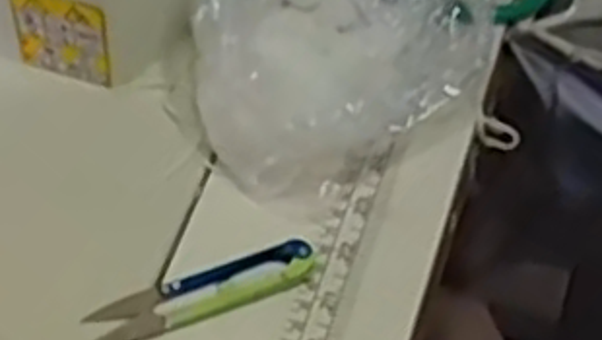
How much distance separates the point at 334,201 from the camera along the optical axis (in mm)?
536

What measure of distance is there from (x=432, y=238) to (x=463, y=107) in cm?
6.4

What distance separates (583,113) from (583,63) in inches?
1.77

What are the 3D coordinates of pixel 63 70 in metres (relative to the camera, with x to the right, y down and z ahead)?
(-0.119, -0.050, 0.574)

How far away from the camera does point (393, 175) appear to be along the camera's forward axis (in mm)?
547

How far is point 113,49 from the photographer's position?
1.815ft

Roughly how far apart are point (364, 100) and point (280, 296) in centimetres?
9.5

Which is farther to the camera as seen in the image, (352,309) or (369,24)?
(369,24)

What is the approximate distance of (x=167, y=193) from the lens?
55.8cm

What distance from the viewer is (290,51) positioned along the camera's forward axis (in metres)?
0.554

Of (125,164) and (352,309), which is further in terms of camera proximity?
(125,164)

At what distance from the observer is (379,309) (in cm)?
51.3

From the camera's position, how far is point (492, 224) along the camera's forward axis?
2.409 feet

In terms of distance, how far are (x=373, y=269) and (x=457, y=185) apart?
6.2cm

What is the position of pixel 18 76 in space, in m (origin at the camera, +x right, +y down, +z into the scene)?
(-0.143, -0.047, 0.580)

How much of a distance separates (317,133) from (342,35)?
8.1 centimetres

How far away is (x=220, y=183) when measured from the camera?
549 mm

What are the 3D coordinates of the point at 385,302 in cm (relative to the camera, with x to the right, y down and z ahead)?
(3.7, 5.8, 51.6)

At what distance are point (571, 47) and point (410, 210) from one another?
0.437 feet

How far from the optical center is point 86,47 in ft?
1.819
